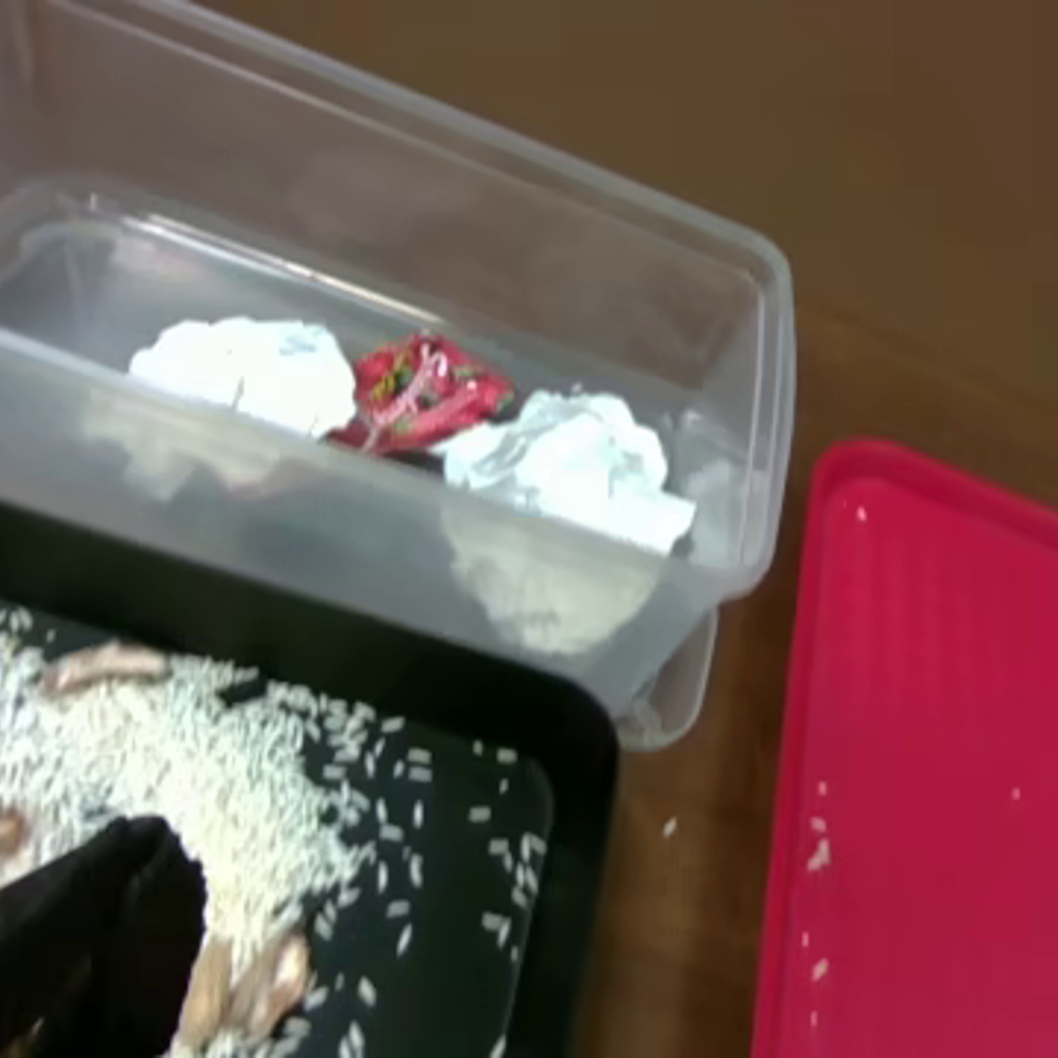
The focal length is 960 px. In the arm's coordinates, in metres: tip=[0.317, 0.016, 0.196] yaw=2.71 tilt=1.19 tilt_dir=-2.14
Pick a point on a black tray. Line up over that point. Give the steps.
Black tray: at (486, 839)
Where the gripper would land: below the image
Gap right in the image ≈ 0.013 m
Gap up in the image ≈ 0.086 m
Image right, in the arm's axes = (cos(yaw), sin(yaw)) = (cos(2.71), sin(2.71)) = (-0.908, 0.418)
Image up, in the arm's axes = (-sin(yaw), cos(yaw)) = (-0.418, -0.908)
Move = gap right × image right + gap up × image up = 0.013 × (-0.908, 0.418) + 0.086 × (-0.418, -0.908) = (-0.048, -0.073) m
Goal = tip + move = (0.317, 0.016) + (-0.048, -0.073) = (0.269, -0.057) m
Distance to move = √((-0.048)² + (-0.073)²) = 0.087 m
Lined up before the move (within 0.02 m)? 0.087 ≥ 0.02, so no
